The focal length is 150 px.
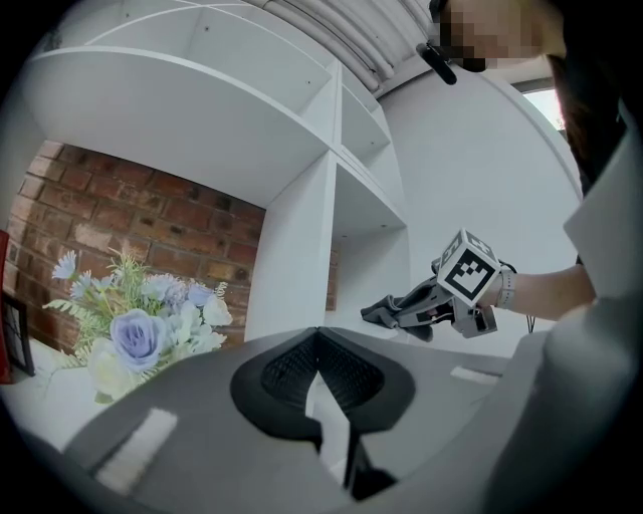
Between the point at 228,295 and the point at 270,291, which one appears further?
the point at 228,295

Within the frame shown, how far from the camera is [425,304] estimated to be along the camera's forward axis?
20.6cm

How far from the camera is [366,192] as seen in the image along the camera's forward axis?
24.9 cm

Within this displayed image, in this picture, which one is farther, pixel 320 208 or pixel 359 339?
pixel 320 208

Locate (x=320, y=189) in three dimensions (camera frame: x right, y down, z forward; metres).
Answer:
(0.001, -0.082, 0.180)

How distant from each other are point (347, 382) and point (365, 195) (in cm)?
26.7

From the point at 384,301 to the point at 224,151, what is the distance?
385 millimetres

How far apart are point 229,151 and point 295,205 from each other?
140 mm

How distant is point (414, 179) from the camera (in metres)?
0.670

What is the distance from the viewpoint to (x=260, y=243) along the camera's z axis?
31.0cm

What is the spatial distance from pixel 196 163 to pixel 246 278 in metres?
0.292

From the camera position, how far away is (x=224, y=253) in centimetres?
34.9

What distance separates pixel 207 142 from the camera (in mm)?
165

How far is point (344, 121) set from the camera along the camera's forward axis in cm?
38.3

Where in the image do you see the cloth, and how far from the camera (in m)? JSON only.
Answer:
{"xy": [387, 310], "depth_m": 0.262}

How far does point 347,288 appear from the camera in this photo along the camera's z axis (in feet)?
1.466

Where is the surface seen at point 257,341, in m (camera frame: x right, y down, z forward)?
(-0.037, 0.052, 0.080)

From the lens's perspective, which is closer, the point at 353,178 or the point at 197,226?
the point at 353,178
